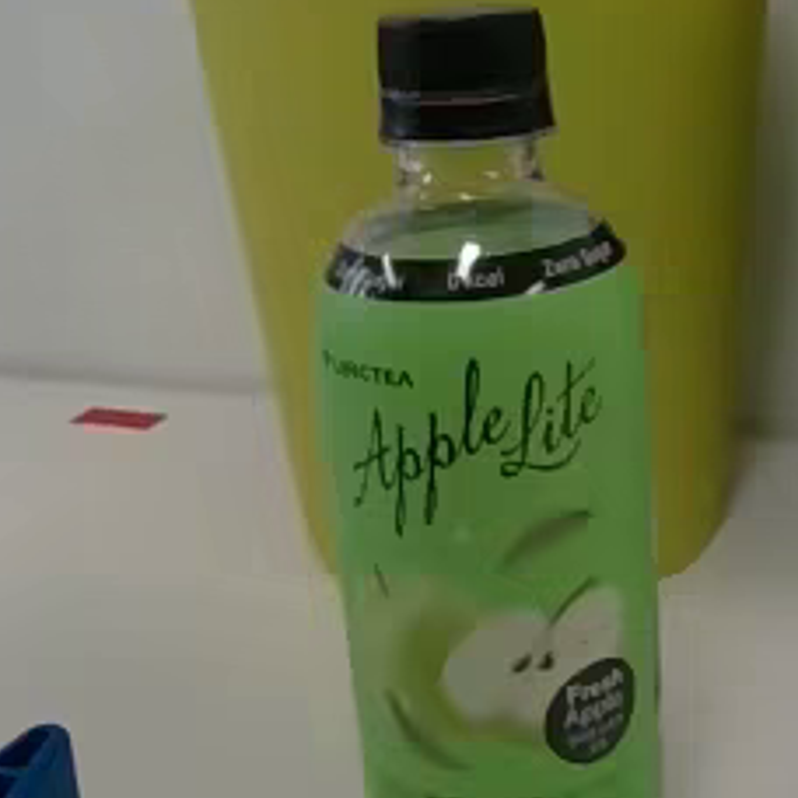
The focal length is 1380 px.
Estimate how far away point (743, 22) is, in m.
0.423
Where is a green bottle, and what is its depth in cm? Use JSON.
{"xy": [481, 369], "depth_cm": 23.1}
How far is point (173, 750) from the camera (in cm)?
39.0
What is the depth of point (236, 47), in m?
0.404
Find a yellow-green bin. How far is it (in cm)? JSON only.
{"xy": [656, 36], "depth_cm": 39.1}
